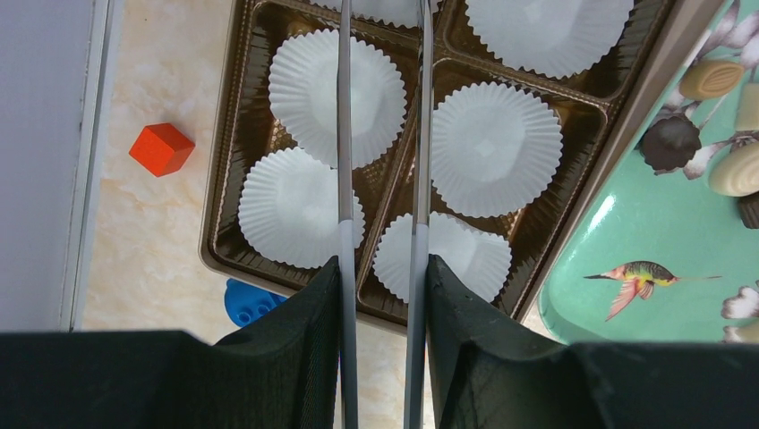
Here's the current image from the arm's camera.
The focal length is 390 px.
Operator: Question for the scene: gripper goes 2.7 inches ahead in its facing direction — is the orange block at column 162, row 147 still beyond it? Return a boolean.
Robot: true
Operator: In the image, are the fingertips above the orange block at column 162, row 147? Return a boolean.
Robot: False.
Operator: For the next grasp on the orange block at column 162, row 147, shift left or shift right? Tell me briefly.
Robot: The orange block at column 162, row 147? left.
